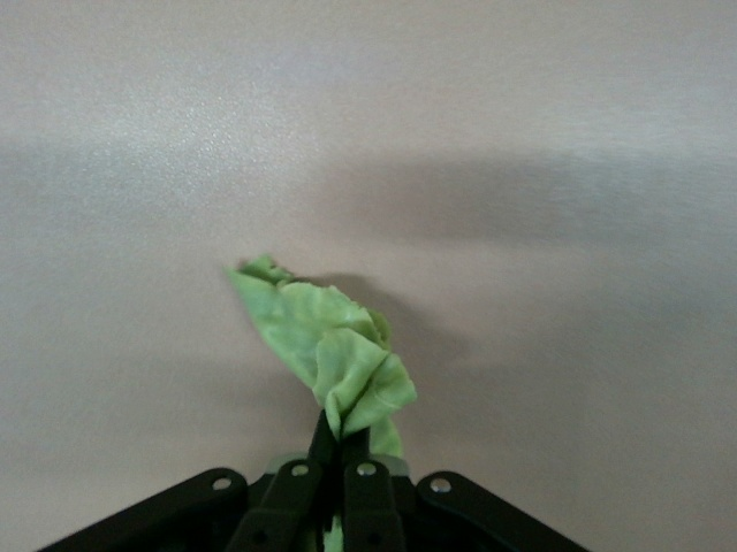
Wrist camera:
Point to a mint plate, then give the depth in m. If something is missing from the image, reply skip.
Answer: skip
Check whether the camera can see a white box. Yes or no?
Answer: no
Locate a leaf with one point. If something is missing from the image, reply skip.
Answer: (x=328, y=351)
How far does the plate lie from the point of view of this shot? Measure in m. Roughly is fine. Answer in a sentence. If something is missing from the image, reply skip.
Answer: skip
